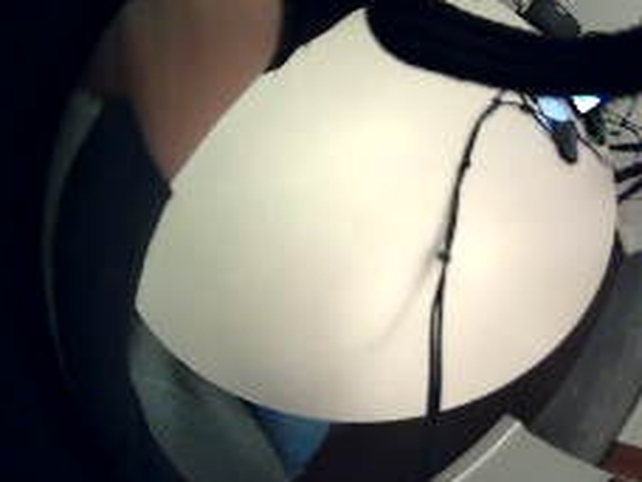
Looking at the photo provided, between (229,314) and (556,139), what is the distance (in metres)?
0.539

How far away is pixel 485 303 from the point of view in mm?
194

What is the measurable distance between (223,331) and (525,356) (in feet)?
1.103

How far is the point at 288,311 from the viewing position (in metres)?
0.210

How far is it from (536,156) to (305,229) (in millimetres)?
343

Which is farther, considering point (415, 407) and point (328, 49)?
point (328, 49)

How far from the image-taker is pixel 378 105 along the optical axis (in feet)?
0.788

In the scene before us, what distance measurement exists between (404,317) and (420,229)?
0.088 metres

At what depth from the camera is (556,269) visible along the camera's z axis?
187 mm

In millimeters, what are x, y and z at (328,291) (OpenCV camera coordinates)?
(5, 46, 210)

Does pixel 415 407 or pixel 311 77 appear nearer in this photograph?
pixel 415 407

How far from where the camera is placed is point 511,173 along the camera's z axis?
0.216 m

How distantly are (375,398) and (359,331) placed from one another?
0.074 meters

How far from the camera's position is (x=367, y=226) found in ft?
0.713

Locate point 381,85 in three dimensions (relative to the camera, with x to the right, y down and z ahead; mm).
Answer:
(62, -198, 245)

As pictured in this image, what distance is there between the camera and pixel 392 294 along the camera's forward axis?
20.4 centimetres

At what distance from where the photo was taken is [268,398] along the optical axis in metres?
0.198

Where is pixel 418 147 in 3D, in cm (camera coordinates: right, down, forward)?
(10.3, -10.5, 22.7)

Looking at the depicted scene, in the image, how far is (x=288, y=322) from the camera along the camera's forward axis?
20.9cm

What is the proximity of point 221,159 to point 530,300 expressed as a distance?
1.309 ft
